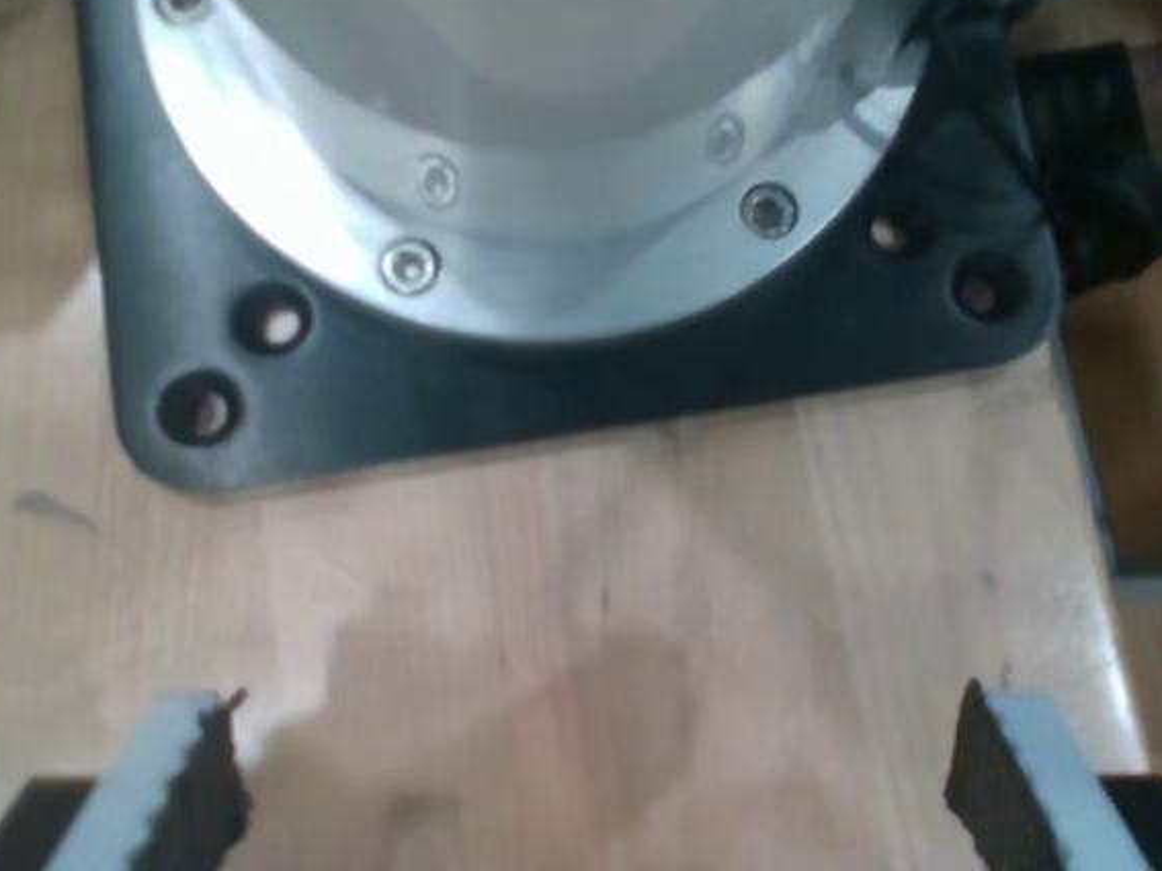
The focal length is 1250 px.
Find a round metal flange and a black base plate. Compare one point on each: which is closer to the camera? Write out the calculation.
Round metal flange: pixel (671, 246), depth ≈ 15.7 cm
Black base plate: pixel (374, 390), depth ≈ 19.0 cm
Depths: 15.7 < 19.0
Answer: round metal flange
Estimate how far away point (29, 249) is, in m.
0.196
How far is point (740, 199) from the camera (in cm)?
15.3
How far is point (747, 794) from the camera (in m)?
0.187
